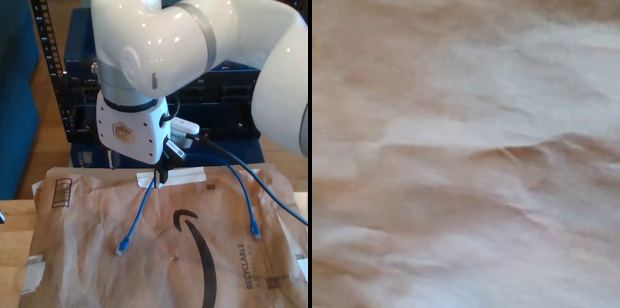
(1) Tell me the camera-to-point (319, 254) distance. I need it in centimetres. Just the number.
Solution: 43.0
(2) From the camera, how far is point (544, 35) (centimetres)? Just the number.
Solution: 26.9
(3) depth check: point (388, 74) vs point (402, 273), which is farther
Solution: point (402, 273)
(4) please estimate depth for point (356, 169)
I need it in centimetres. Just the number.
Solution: 37.0
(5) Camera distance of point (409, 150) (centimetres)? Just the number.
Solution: 35.0
